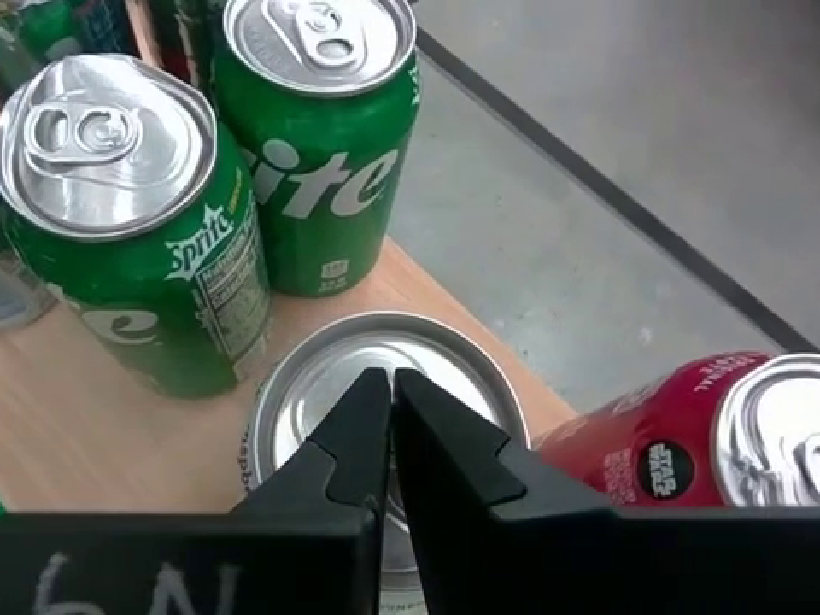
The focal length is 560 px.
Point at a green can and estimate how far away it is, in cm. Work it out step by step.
Position in the image: (120, 171)
Edge pixels: (63, 298), (233, 138)
Size in the image = √((233 - 63)² + (298 - 138)²) = 233 px
Actual size ≈ 5.7 cm
Depth = focal length × actual size / size in the image = 560 × 5.7 / 233 = 13.7 cm
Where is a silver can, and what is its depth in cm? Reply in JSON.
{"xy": [390, 340], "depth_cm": 11.9}
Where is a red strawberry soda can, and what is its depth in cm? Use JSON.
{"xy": [762, 429], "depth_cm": 11.0}
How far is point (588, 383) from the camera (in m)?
1.28
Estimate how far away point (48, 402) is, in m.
0.22
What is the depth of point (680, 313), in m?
1.38
